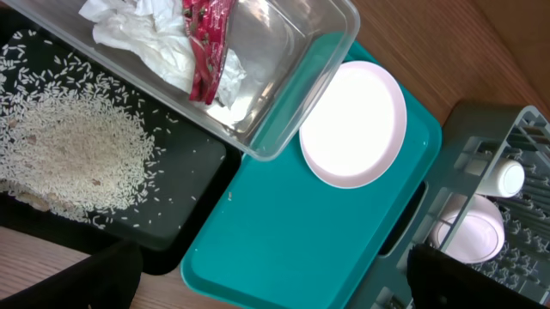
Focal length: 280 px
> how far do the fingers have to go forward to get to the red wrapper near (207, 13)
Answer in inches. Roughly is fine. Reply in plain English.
The red wrapper near (207, 13) lies ahead of the gripper tips, along the gripper axis, by 10 in.
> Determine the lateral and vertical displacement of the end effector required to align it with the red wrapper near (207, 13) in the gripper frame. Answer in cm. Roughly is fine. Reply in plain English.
The sideways and vertical offset from the gripper's axis to the red wrapper near (207, 13) is 7 cm to the left and 8 cm up.
